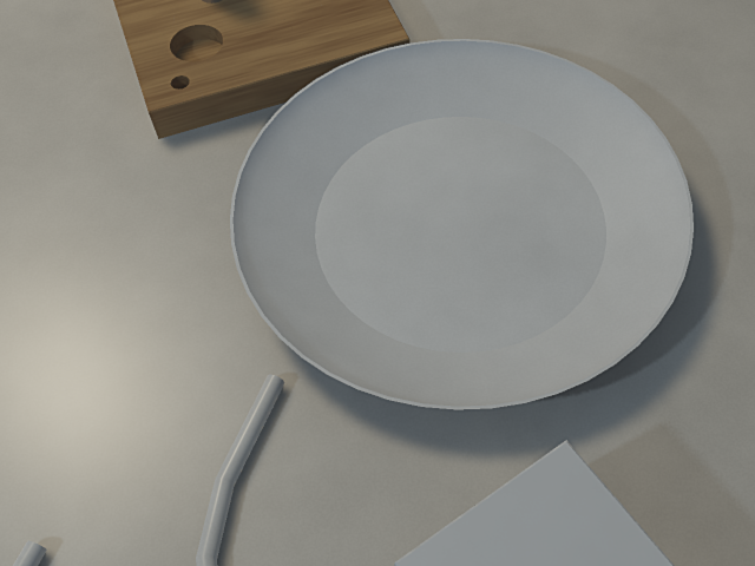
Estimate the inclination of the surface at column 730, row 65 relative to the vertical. 90 deg
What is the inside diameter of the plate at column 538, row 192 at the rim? 177 millimetres
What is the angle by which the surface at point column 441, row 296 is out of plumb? 90 deg
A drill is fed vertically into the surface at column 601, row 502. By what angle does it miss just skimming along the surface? 90 deg
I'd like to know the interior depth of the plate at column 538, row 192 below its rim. 16 millimetres
